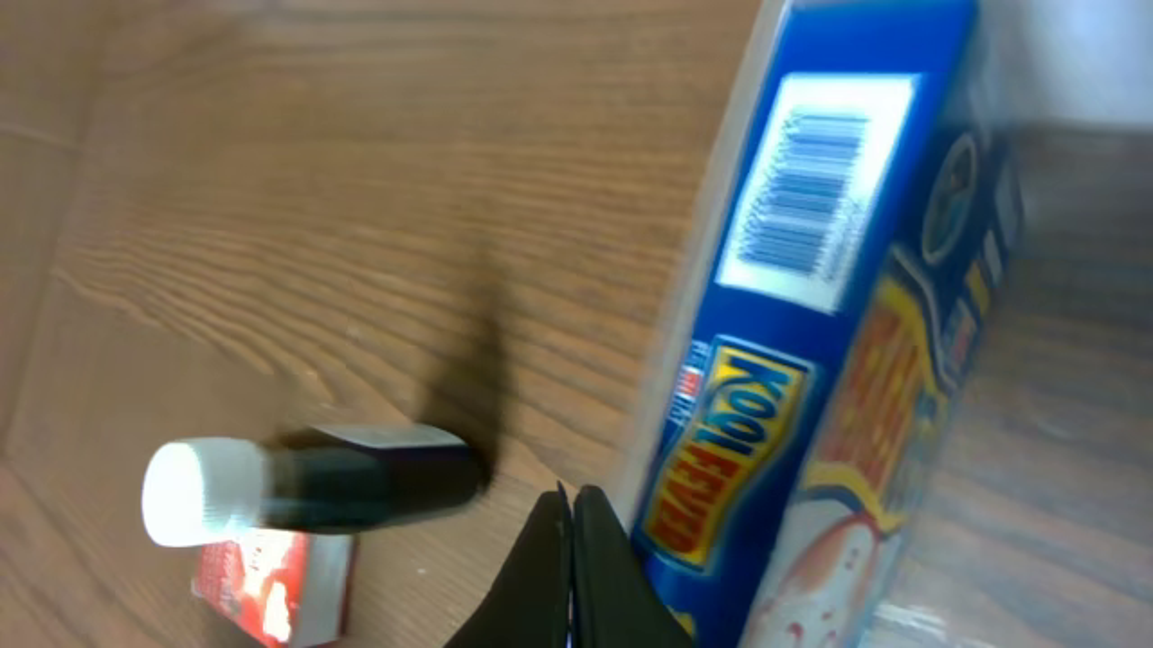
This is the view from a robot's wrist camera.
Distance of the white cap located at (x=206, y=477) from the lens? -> approx. 15.9 centimeters
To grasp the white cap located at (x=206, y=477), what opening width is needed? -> approx. 3.4 centimeters
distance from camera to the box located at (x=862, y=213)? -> approx. 7.9 centimeters
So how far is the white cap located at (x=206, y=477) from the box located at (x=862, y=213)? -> approx. 17.1 centimeters
